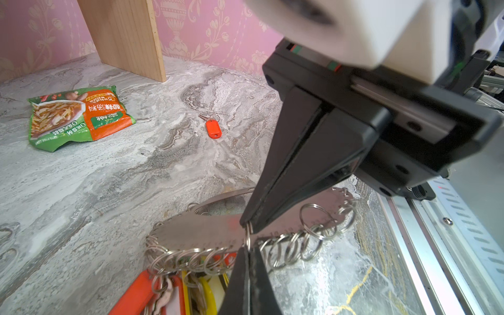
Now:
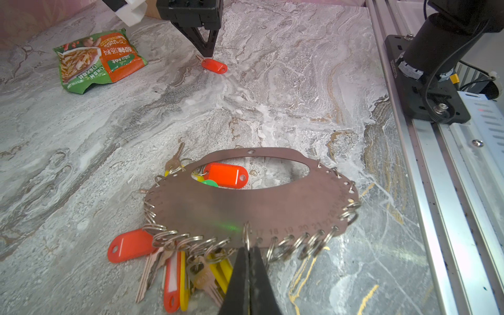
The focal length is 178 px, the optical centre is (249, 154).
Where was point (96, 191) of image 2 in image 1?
[48, 288]
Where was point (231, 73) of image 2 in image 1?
[223, 139]
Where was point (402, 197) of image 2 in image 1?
[400, 283]
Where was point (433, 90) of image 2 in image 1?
[402, 169]
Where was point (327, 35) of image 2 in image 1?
hidden
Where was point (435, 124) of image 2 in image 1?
[409, 199]
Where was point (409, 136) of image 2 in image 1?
[391, 212]
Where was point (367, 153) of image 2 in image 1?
[359, 231]
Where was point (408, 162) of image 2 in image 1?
[397, 240]
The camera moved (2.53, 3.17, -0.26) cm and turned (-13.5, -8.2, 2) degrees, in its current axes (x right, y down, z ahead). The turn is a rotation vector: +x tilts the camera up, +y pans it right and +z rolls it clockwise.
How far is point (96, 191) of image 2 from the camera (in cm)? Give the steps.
In image 1: (48, 288)
Lens distortion: small, but non-square pixels can throw off triangulation
Depth ≈ 18.8 cm
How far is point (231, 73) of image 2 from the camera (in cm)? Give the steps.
In image 1: (223, 139)
Lens distortion: small, but non-square pixels can throw off triangulation
Depth ≈ 29.4 cm
